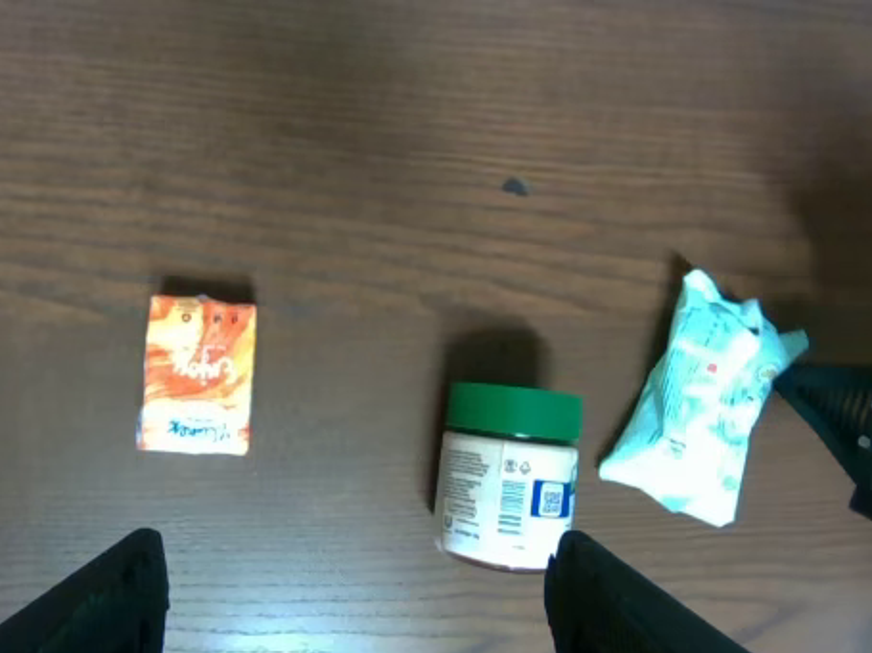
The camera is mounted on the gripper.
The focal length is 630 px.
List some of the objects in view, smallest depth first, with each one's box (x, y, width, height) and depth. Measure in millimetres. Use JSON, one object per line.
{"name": "white jar with green lid", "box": [435, 383, 148, 188], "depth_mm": 283}
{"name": "orange snack packet", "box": [136, 295, 121, 161], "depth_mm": 299}

